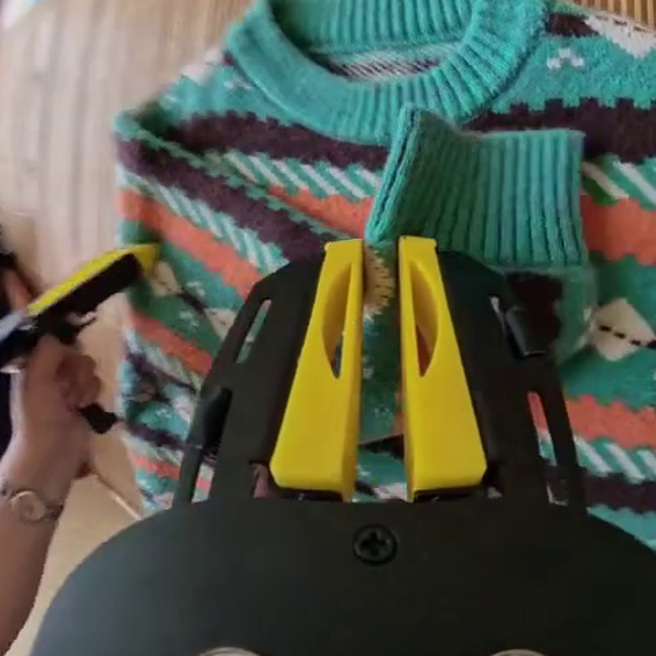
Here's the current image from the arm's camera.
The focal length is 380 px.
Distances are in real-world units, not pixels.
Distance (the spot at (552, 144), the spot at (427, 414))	0.123 m
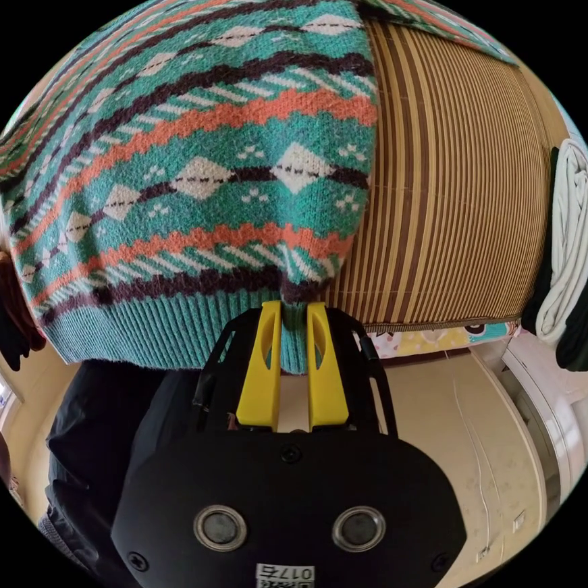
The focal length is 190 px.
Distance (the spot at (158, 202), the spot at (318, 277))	0.130 m
